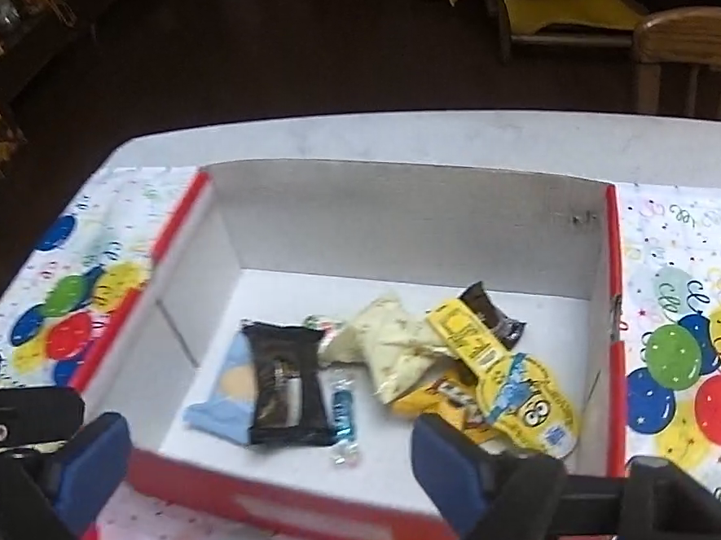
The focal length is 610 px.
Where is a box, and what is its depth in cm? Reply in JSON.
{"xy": [279, 240], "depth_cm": 46.0}
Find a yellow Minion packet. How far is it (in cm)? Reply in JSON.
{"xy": [519, 395], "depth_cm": 33.9}
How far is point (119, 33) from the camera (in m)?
2.984
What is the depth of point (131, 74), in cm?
256.6
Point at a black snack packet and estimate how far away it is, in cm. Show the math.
Pixel: (287, 391)
Opposite edges: (284, 327), (292, 444)
Apparent size = √((292 - 284)² + (444 - 327)²) = 117 px
Real size ≈ 7.7 cm
Depth = focal length × real size / apparent size = 610 × 7.7 / 117 = 40.1 cm
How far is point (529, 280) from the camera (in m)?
0.401
